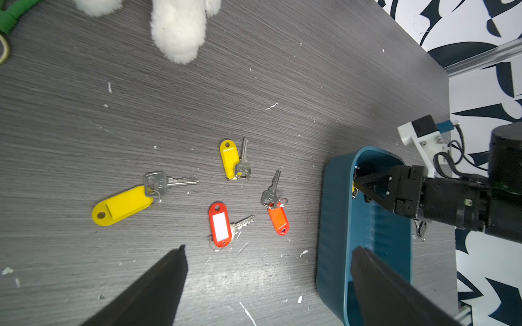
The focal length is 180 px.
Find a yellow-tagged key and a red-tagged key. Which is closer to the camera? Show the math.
Yellow-tagged key: at (113, 209), depth ≈ 17.3 cm
Red-tagged key: at (278, 216), depth ≈ 25.9 cm
Comparison: 17.3 < 25.9
Closer: yellow-tagged key
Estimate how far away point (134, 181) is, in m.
0.19
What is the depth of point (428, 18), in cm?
52.4
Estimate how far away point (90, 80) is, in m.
0.18
